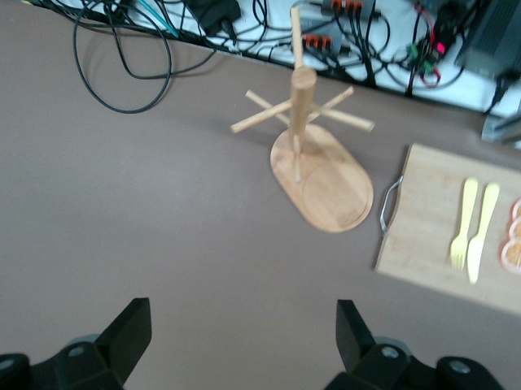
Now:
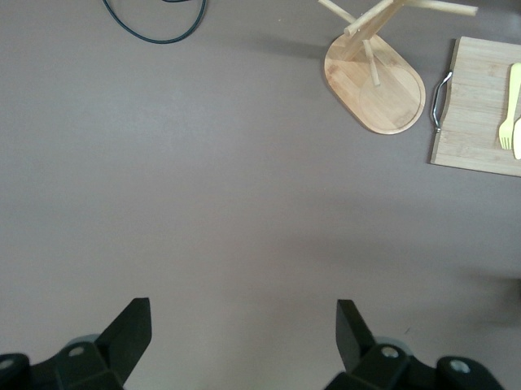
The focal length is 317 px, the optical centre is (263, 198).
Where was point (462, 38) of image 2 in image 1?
[414, 145]
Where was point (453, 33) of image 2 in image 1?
[407, 140]
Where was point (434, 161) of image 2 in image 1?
[378, 268]
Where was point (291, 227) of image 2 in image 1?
[214, 315]
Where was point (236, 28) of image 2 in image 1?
[193, 107]
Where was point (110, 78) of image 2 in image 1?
[69, 137]
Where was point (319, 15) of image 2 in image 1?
[274, 106]
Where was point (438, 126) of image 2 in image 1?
[385, 231]
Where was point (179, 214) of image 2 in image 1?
[103, 278]
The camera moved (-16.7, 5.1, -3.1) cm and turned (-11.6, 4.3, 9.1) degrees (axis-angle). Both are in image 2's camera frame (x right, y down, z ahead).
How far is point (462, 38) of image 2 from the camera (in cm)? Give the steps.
Same point in image 1: (414, 145)
Lens distortion: small
Corrected for the turn = (414, 145) rotated by (11.6, -4.3, -9.1) degrees = (379, 56)
Disparity in x = 379 - 462 = -83 px
Pixels from centre = 379 - 263 = 116 px
Depth = (focal length * move right - pixels from centre * move ahead) / disparity = (317 * (-16.7) - 116 * (-3.1)) / (-83) = (-5293.9 - (-359.6)) / (-83) = -4934.3 / (-83) = 59.4 cm
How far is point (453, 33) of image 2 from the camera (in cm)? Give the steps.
Same point in image 1: (407, 140)
Lens distortion: small
Corrected for the turn = (407, 140) rotated by (11.6, -4.3, -9.1) degrees = (371, 52)
Disparity in x = 371 - 453 = -82 px
Pixels from centre = 371 - 263 = 108 px
Depth = (focal length * move right - pixels from centre * move ahead) / disparity = (317 * (-16.7) - 108 * (-3.1)) / (-82) = (-5293.9 - (-334.8)) / (-82) = -4959.1 / (-82) = 60.5 cm
